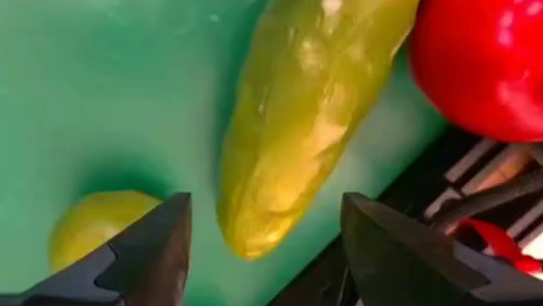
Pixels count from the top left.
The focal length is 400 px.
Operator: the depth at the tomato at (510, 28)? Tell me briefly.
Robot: Around 0.131 meters.
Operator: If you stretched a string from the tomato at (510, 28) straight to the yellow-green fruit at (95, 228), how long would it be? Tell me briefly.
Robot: Looks like 0.157 meters.
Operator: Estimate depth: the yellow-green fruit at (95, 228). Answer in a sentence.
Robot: It's 0.141 meters away.
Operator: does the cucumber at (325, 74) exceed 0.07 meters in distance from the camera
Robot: yes
